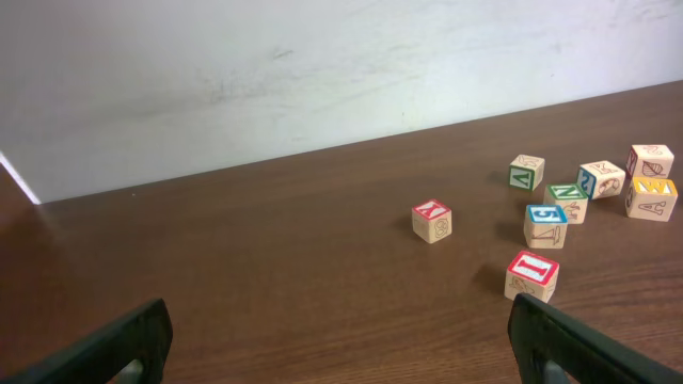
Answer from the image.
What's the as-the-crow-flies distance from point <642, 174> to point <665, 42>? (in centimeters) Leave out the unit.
36.3
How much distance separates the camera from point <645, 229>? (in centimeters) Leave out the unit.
33.0
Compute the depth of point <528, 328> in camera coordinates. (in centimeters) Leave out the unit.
8.5
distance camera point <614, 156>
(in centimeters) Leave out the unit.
44.8
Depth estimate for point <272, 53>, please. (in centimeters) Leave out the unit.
55.5
